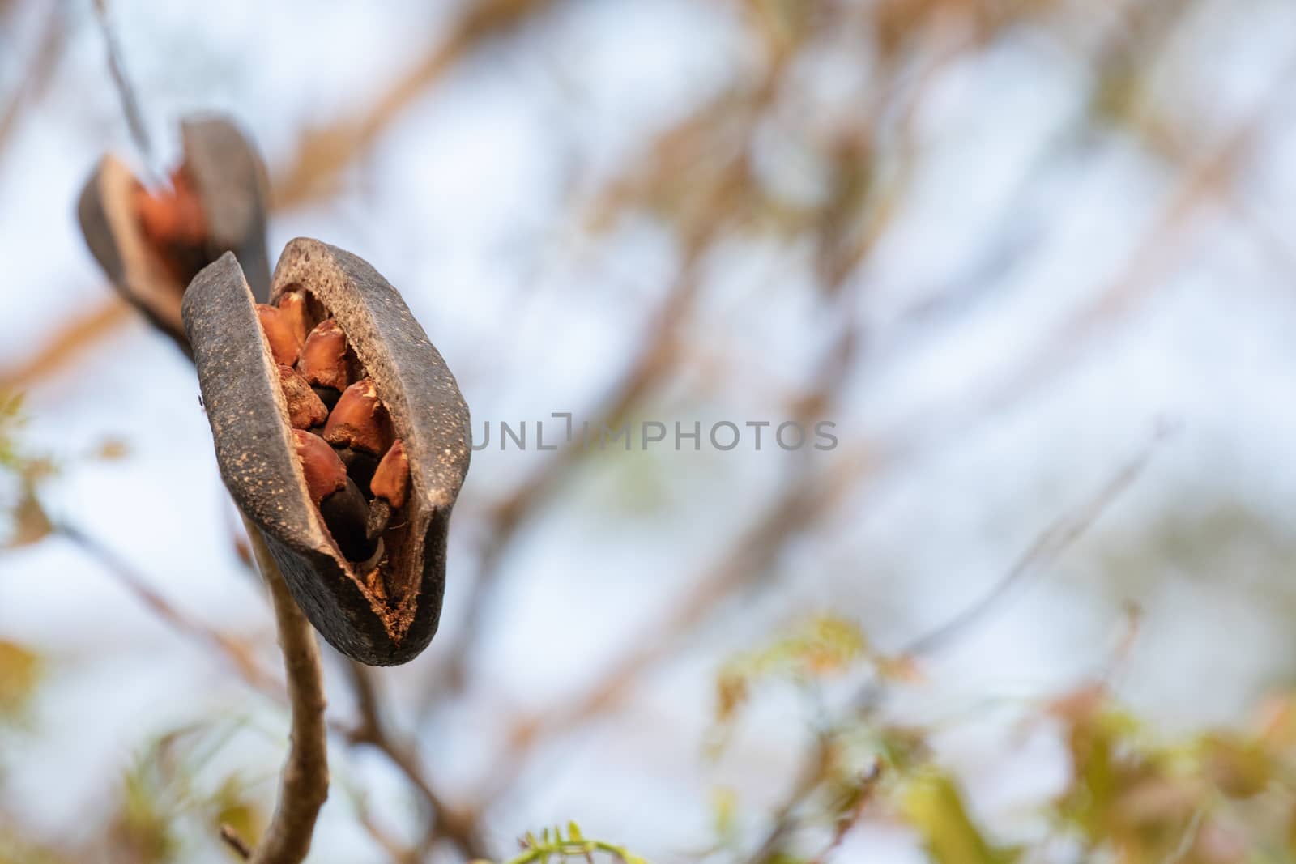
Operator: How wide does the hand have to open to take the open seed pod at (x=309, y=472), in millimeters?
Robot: 60 mm
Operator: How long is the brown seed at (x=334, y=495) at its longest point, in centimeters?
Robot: 3.6 cm
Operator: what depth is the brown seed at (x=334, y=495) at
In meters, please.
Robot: 0.491 m
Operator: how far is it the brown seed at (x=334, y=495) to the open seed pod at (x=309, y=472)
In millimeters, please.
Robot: 9 mm
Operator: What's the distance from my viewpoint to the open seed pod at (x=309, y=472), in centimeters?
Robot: 48.7 cm
